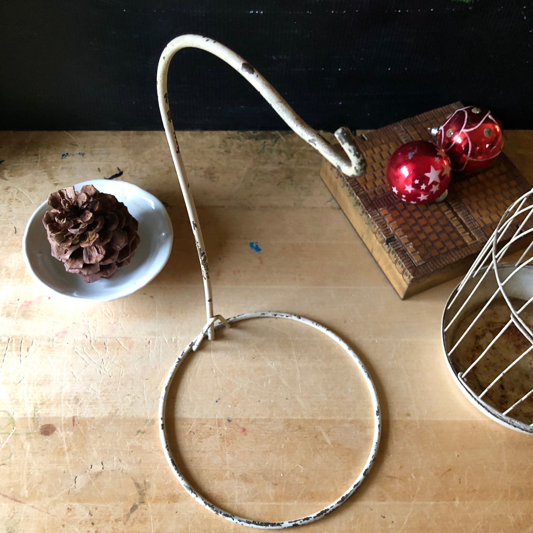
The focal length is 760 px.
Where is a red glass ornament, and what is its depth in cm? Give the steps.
Location: (470, 138)
Endpoints: (458, 171), (482, 108)
Span in the image = sqrt((482 - 458)**2 + (171 - 108)**2) = 67 px
True span ~ 6.0 cm
Distance from the camera = focal length * true span / span in the image = 760 * 6.0 / 67 = 68.1 cm
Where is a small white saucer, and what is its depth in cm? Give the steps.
Location: (124, 275)
Endpoints: (30, 272), (172, 225)
Span in the image = sqrt((172 - 30)**2 + (272 - 225)**2) = 150 px
True span ~ 13.6 cm
Distance from the camera = focal length * true span / span in the image = 760 * 13.6 / 150 = 68.9 cm
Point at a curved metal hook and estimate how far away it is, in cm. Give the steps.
Location: (279, 105)
Endpoints: (185, 37), (213, 335)
Span in the image = sqrt((213 - 185)**2 + (335 - 37)**2) = 299 px
True span ~ 18.3 cm
Distance from the camera = focal length * true span / span in the image = 760 * 18.3 / 299 = 46.5 cm
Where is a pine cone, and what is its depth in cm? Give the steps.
Location: (90, 232)
Endpoints: (52, 193), (124, 266)
Span in the image = sqrt((124 - 52)**2 + (266 - 193)**2) = 103 px
True span ~ 8.9 cm
Distance from the camera = focal length * true span / span in the image = 760 * 8.9 / 103 = 65.7 cm
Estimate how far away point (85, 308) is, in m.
0.69
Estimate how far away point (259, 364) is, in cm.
67.4
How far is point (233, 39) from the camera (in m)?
0.70
